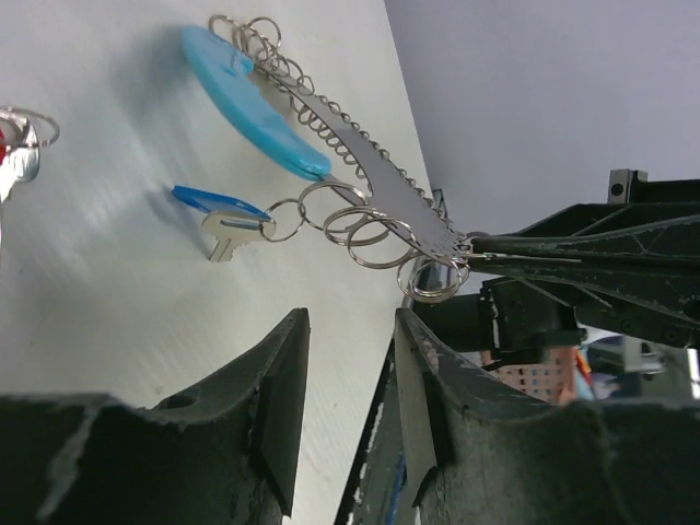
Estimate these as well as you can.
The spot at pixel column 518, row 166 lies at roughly 0.663 metres from the camera.
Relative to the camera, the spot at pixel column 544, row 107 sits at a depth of 0.610 metres.
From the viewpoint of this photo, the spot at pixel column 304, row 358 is 0.135 metres away.
